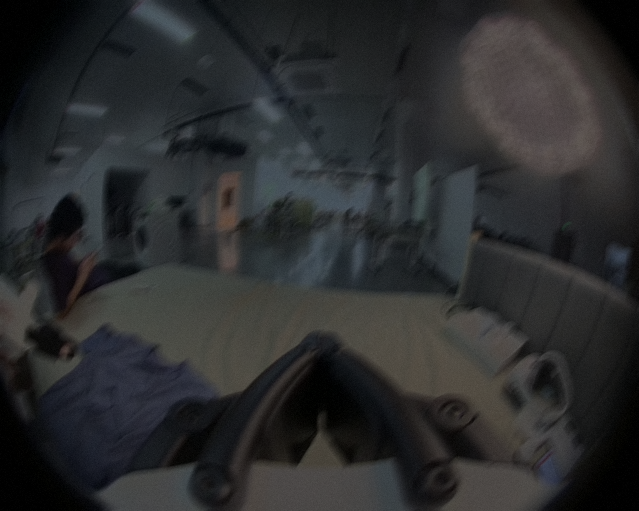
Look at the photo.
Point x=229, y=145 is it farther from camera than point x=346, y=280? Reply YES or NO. YES.
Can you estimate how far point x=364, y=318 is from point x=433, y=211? About 3.79m.
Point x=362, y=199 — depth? About 6.83m.
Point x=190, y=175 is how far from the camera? About 6.05m.
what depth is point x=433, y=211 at About 3.50m.
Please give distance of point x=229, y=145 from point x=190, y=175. About 2.15m.
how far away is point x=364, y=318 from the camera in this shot About 0.70m.
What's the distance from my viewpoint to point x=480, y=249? About 0.73m.
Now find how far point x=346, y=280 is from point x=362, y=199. About 5.05m.
